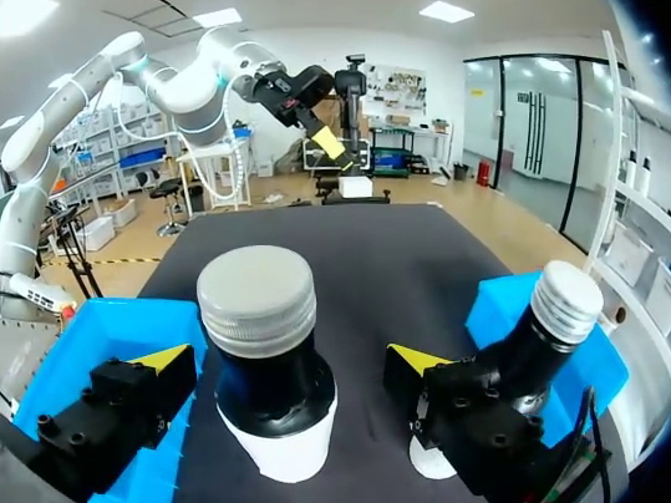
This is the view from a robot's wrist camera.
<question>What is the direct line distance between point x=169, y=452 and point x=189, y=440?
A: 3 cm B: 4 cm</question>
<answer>B</answer>
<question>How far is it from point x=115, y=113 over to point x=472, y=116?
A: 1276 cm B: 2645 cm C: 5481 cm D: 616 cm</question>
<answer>D</answer>
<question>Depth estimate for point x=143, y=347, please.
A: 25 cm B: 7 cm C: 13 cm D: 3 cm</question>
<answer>A</answer>
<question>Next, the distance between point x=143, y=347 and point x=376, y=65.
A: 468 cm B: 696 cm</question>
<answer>A</answer>
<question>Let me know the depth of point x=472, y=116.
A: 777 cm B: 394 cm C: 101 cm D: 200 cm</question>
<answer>B</answer>
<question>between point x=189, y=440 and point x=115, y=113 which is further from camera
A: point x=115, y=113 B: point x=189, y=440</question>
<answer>A</answer>
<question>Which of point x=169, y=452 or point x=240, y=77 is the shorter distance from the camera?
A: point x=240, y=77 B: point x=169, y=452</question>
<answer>B</answer>
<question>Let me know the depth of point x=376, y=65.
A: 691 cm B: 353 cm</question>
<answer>B</answer>
